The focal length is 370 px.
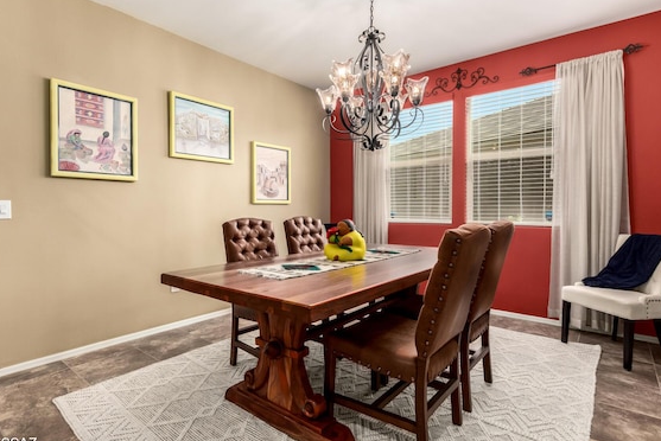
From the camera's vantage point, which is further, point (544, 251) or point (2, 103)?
point (544, 251)

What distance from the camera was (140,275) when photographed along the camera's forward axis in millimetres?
3102

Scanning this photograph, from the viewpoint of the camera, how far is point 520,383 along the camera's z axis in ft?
7.66

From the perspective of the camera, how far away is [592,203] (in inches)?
130

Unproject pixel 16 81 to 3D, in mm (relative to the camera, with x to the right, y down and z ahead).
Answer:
(-2086, -925, 2359)

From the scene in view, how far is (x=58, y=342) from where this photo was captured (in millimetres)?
2599

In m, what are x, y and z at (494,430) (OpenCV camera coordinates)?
(0.78, 1.00, 1.83)

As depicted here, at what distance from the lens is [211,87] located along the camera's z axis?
3.63m

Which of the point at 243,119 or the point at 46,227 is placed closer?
the point at 46,227

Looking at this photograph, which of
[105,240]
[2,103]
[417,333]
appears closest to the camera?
[417,333]

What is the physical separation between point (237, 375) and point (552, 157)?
3309 mm

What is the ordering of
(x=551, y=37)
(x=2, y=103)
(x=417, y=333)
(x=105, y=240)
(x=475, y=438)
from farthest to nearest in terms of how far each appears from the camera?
(x=551, y=37)
(x=105, y=240)
(x=2, y=103)
(x=475, y=438)
(x=417, y=333)

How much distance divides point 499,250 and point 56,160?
2.91m

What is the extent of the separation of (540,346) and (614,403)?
0.86 meters

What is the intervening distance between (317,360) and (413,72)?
11.3 ft

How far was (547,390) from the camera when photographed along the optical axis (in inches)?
88.4

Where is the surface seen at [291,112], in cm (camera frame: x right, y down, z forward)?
(-49, -135, 458)

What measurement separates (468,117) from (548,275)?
5.83 ft

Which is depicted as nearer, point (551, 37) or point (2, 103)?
point (2, 103)

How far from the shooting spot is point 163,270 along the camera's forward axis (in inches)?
129

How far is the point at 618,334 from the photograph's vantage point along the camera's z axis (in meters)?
3.23

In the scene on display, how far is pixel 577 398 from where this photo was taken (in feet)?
7.06

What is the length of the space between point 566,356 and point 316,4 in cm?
322
